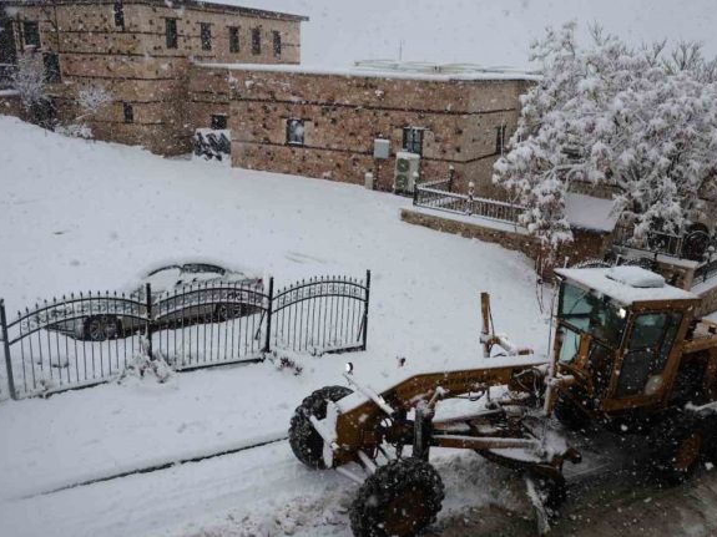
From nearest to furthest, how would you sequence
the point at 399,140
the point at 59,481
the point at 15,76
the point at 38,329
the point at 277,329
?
the point at 59,481 < the point at 38,329 < the point at 277,329 < the point at 399,140 < the point at 15,76

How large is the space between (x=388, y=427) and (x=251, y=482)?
1.94 m

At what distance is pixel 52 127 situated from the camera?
27.7 m

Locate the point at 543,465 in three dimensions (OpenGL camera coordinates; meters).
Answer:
(2.16, -2.31, -6.69)

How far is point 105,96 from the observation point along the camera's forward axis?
2643 cm

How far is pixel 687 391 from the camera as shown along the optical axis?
25.8 ft

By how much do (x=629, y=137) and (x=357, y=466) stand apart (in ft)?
36.4

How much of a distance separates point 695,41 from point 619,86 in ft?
13.3

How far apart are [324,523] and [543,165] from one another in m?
11.9

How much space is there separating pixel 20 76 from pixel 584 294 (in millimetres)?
27903

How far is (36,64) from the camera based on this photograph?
90.8 ft

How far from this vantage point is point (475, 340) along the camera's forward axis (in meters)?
11.6

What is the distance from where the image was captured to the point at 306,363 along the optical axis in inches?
398

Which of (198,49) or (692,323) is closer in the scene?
(692,323)

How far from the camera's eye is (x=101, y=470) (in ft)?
23.9

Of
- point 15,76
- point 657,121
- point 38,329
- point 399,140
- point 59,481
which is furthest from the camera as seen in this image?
point 15,76

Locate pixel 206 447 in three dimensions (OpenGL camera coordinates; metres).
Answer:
(-2.02, -2.39, -7.81)

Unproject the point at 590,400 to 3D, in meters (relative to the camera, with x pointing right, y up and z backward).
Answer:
(2.98, -1.70, -7.30)

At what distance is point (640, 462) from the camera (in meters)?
7.99

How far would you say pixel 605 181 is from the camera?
1459 cm

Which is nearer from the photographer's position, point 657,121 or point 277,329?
point 277,329

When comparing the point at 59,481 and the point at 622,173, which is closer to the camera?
the point at 59,481

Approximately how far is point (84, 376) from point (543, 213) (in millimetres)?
10890
